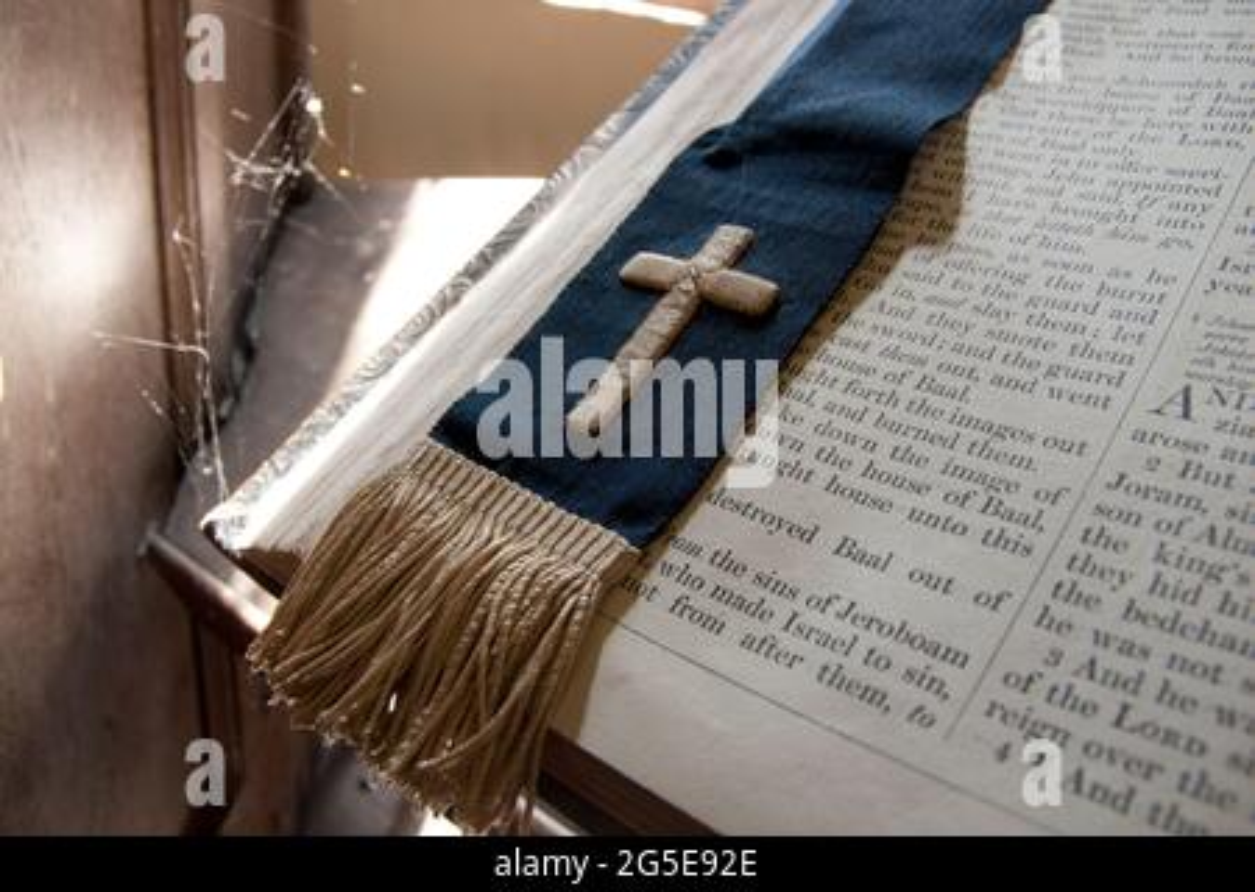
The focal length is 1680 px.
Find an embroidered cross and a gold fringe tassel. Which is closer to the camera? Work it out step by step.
Embroidered cross: at (673, 316), depth ≈ 35.3 cm
Gold fringe tassel: at (442, 631), depth ≈ 31.5 cm
Depths: 31.5 < 35.3
Answer: gold fringe tassel
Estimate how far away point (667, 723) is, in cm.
29.9
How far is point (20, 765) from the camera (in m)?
0.435
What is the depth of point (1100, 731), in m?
0.280
